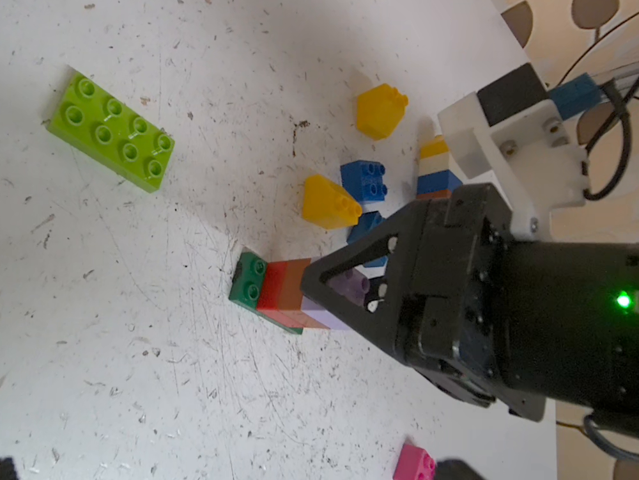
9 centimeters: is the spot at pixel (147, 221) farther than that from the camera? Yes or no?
yes
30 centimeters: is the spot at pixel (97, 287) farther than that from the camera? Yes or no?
no
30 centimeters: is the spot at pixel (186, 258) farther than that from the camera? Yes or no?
no
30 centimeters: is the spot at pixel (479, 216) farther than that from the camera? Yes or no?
no
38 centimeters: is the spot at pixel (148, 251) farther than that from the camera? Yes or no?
no
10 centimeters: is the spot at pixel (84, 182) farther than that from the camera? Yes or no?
yes
